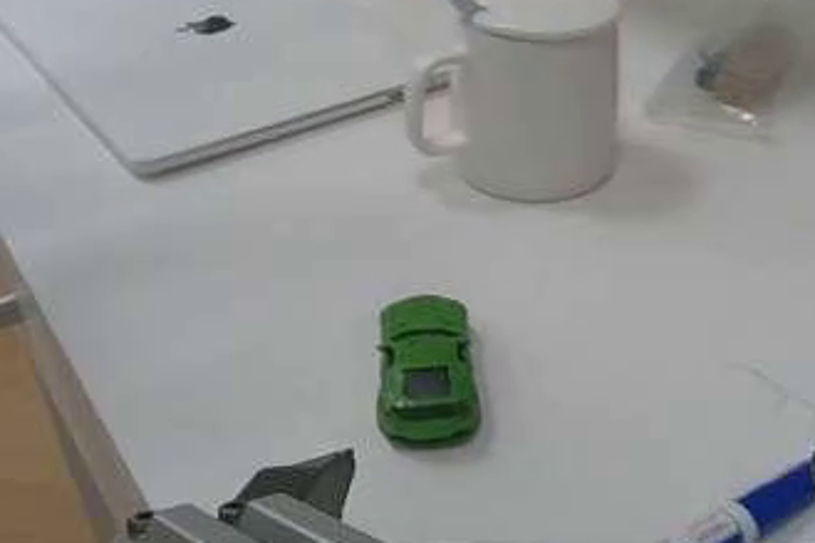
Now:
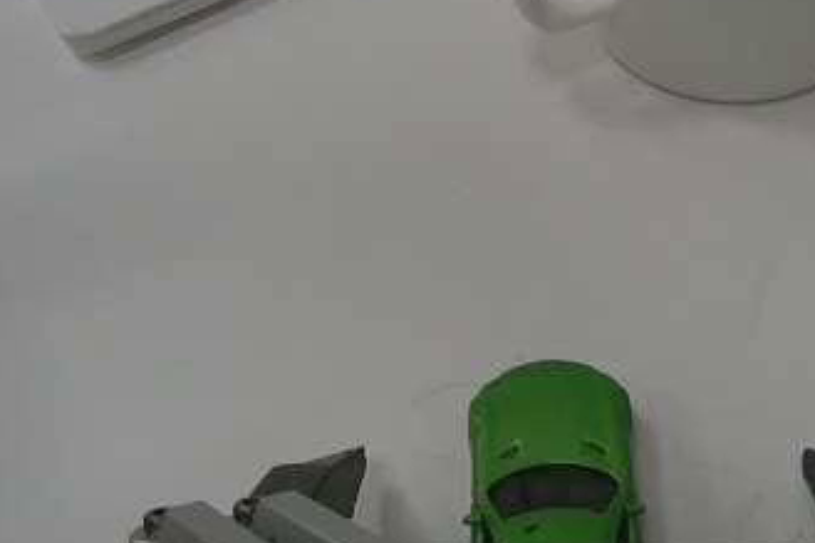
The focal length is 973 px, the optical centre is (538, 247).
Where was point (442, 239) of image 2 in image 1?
[365, 260]
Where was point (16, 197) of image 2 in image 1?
[103, 242]
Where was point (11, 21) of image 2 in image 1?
[91, 161]
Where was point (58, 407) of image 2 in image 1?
[139, 332]
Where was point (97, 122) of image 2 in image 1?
[152, 209]
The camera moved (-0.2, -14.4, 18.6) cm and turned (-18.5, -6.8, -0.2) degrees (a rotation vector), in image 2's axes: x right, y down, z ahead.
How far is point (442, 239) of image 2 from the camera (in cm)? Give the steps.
Same point in image 1: (365, 260)
Lens distortion: small
Without the rotation = (365, 260) rotated by (18.5, 6.8, 0.2) degrees = (478, -63)
Shift in y = -63 − 239 = -302 px
Pixels from centre = -63 − 247 = -310 px
Depth = (focal length × move down − pixels from centre × move ahead) / shift = (973 × (-14.4) − (-310) × 18.6) / (-302) = (-14011.2 − (-5766)) / (-302) = -8245.2 / (-302) = 27.3 cm
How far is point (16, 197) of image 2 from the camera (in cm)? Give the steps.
Same point in image 1: (103, 242)
Lens distortion: small
Without the rotation = (103, 242) rotated by (18.5, 6.8, 0.2) degrees = (217, -78)
Shift in y = -78 − 197 = -275 px
Pixels from centre = -78 − 247 = -325 px
Depth = (focal length × move down − pixels from centre × move ahead) / shift = (973 × (-14.4) − (-325) × 18.6) / (-275) = (-14011.2 − (-6045)) / (-275) = -7966.2 / (-275) = 29.0 cm
